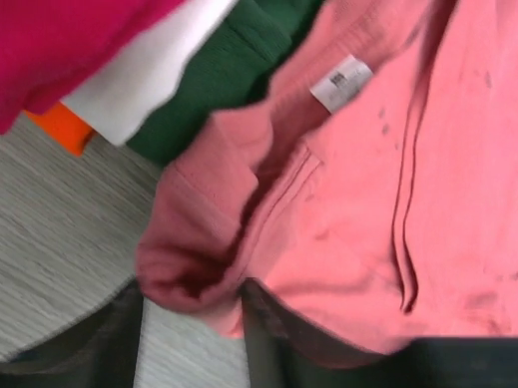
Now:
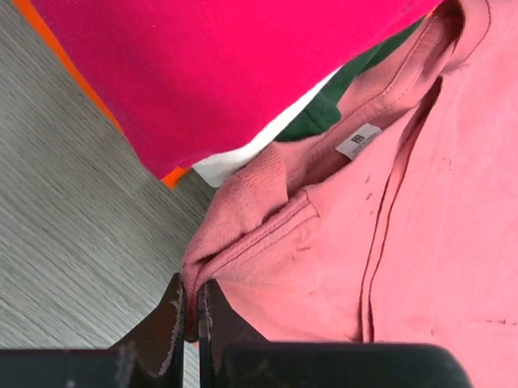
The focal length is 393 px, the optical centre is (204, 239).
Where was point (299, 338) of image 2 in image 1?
hidden
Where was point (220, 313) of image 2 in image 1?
on the gripper
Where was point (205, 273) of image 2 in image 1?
moved
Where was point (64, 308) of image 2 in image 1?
out of view
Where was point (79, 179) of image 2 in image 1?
out of view
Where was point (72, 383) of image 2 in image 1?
on the gripper
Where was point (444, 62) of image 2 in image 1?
out of view
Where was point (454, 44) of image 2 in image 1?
out of view
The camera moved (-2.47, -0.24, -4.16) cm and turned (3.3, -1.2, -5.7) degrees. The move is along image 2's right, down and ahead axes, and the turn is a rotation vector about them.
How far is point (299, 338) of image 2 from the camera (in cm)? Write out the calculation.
In image 1: hidden, so can't triangulate
Estimated depth: about 22.2 cm
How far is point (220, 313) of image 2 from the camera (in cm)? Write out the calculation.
In image 1: it moves with the camera, so can't triangulate
Estimated depth: about 10.5 cm
